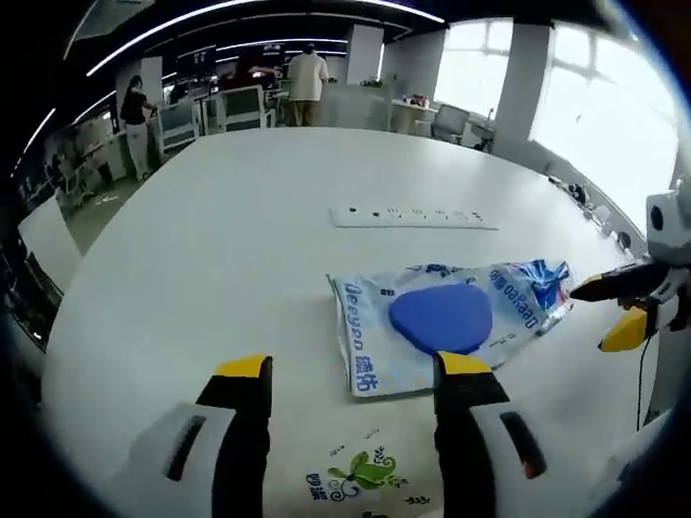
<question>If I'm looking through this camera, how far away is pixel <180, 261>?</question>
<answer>211 mm</answer>
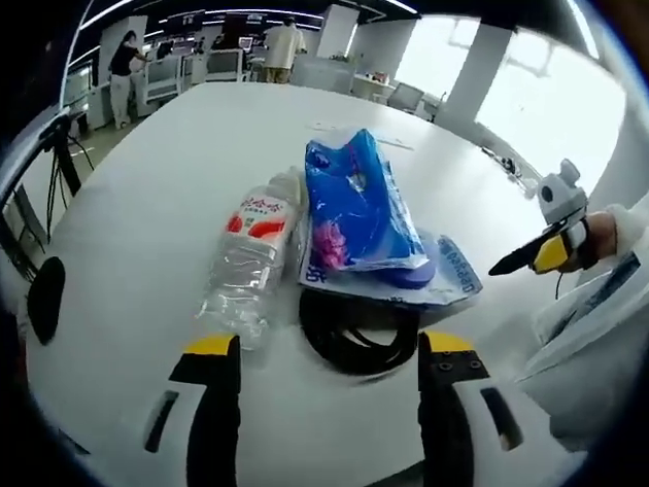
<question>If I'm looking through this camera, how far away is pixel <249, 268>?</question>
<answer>136 mm</answer>
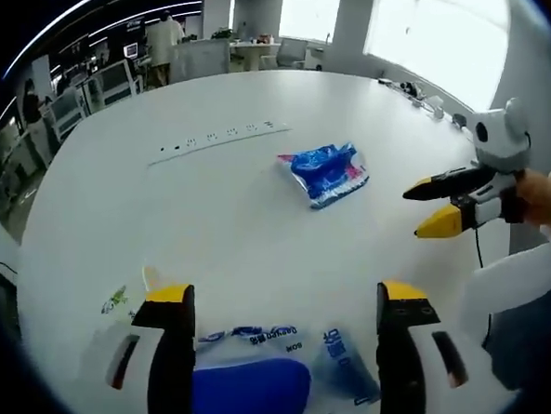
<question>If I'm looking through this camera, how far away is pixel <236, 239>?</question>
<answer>221 mm</answer>
